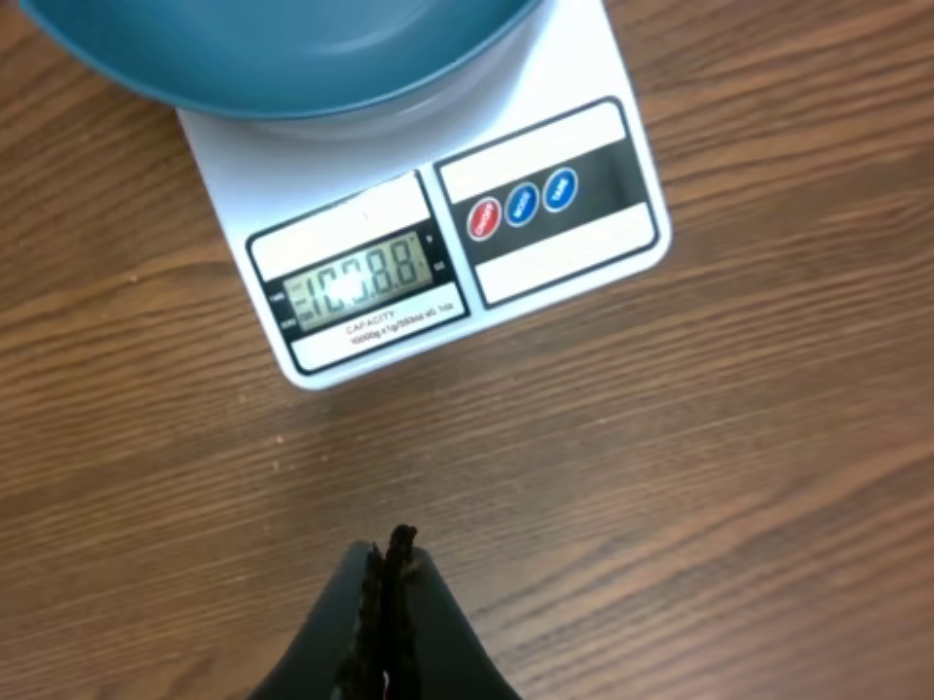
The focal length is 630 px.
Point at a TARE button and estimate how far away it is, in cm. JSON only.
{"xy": [563, 181], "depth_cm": 22.3}
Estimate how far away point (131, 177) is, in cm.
25.0
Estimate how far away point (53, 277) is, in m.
0.255
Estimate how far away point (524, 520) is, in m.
0.255
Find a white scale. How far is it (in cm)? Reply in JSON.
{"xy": [434, 214], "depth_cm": 22.5}
